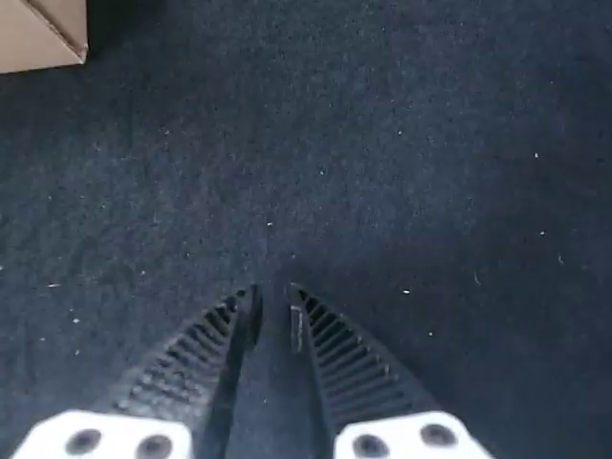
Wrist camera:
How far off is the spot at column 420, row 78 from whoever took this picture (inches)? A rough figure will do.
6

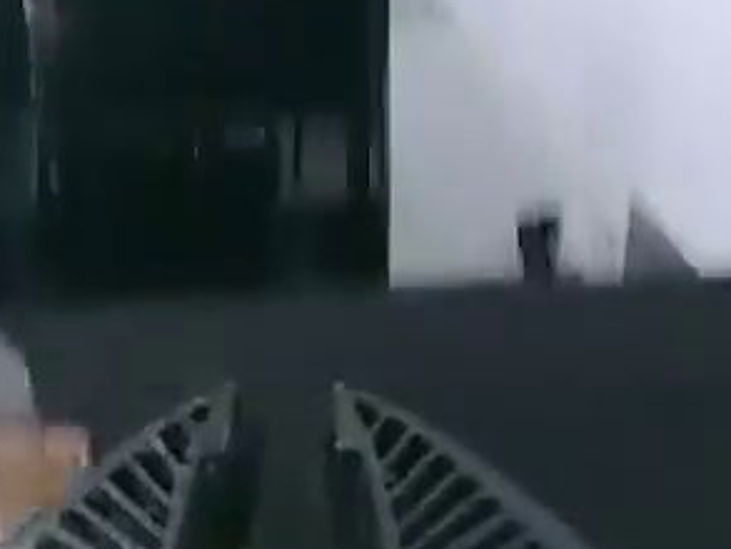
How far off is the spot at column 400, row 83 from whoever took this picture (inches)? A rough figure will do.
70

